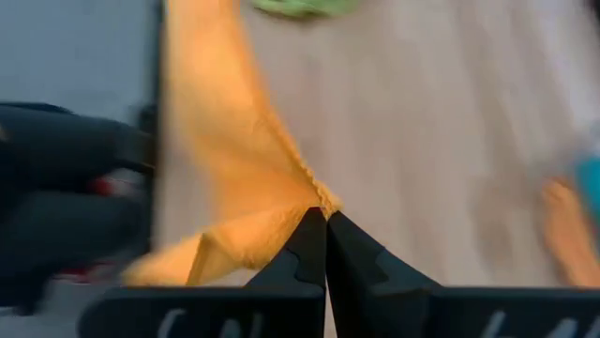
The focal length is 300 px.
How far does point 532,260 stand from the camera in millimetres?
395

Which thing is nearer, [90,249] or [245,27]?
[90,249]

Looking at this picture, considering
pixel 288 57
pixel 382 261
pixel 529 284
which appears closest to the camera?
pixel 382 261

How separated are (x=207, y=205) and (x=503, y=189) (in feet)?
1.354

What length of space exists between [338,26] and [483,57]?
0.775 ft

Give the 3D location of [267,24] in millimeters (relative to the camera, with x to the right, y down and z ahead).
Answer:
(-57, -239, 505)

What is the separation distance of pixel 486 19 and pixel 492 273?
405 millimetres

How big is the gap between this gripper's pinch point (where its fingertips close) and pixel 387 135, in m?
0.363

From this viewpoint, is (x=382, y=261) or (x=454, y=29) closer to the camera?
(x=382, y=261)

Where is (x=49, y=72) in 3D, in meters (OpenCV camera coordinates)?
(-0.873, -0.332, 1.042)

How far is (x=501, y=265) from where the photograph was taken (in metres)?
0.395

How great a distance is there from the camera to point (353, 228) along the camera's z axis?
0.087 metres

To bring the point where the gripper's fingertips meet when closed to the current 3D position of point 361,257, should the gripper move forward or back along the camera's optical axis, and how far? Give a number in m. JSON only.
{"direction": "back", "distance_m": 0.039}

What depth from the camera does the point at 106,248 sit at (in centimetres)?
40.8

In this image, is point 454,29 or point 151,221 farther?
point 454,29

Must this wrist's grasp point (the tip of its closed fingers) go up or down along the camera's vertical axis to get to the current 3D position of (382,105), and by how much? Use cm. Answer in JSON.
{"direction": "up", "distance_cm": 11.4}

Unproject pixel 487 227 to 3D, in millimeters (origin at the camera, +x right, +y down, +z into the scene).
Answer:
(249, 79, 408)

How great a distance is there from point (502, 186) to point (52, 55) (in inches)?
55.02

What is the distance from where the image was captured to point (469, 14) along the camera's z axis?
1.661 feet

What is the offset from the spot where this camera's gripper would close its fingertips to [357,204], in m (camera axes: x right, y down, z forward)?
(0.066, 0.030, 0.311)

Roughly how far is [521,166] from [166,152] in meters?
0.512

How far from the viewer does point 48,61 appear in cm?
106.0

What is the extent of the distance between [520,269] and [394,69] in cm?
33.0

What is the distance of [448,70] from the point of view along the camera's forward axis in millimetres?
476

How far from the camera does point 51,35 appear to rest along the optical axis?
1.095 meters

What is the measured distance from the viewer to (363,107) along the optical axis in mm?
460

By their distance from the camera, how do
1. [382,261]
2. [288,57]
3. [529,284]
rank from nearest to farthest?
[382,261], [529,284], [288,57]
